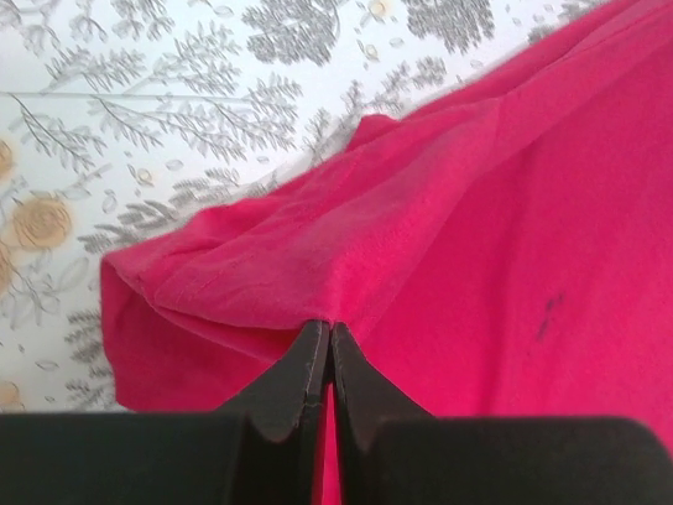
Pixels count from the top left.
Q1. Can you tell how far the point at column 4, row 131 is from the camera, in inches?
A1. 9.6 in

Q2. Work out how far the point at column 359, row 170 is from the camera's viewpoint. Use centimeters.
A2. 24.0 cm

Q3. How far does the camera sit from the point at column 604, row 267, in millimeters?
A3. 308 mm

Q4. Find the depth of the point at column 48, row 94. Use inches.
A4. 9.8 in

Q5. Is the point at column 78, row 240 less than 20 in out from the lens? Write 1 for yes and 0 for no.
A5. 1

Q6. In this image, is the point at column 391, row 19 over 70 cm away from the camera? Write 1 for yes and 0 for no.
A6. 0

